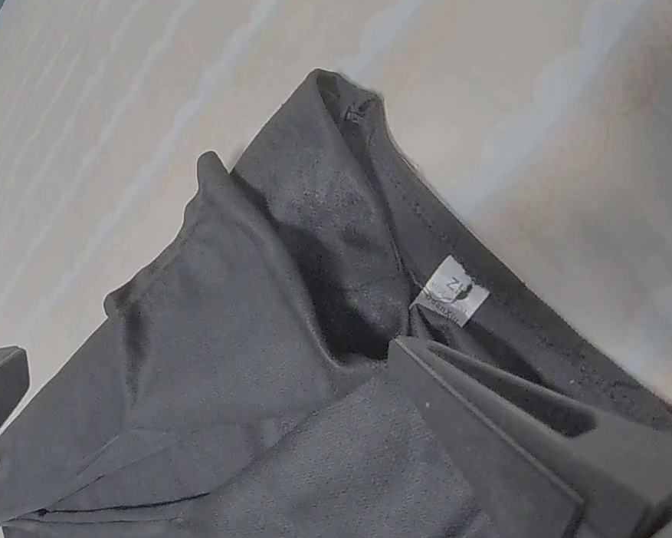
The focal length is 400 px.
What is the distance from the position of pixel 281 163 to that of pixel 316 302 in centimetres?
6.4

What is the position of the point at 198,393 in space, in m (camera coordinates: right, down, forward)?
(-0.071, 0.071, 0.214)

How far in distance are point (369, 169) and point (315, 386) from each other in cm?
9.5

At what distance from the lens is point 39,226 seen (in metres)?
0.35

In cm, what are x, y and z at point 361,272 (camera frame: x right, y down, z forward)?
(1.0, 0.1, 16.9)

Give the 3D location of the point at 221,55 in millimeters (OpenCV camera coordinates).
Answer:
(-65, -129, 212)

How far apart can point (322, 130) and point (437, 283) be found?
0.08 meters

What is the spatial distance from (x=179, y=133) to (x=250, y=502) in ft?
0.70

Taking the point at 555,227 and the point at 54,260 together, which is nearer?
the point at 555,227

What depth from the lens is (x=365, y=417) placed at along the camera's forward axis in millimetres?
167

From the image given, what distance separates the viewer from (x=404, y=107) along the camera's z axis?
0.16 meters

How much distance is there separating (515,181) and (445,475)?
0.10 meters

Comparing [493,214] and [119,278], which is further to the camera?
[119,278]

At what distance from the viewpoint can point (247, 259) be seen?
0.20 meters

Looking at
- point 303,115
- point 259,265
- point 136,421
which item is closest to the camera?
point 303,115

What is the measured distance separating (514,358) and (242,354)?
120 mm

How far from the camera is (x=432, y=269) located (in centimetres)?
15.7

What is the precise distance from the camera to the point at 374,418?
16.5 centimetres

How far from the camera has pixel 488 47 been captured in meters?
0.14

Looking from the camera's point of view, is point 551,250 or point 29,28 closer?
point 551,250

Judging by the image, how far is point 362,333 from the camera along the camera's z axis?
0.556ft

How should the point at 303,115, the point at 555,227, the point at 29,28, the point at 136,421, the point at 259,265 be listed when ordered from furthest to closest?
the point at 29,28 → the point at 136,421 → the point at 259,265 → the point at 303,115 → the point at 555,227

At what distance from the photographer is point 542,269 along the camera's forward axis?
0.459 ft
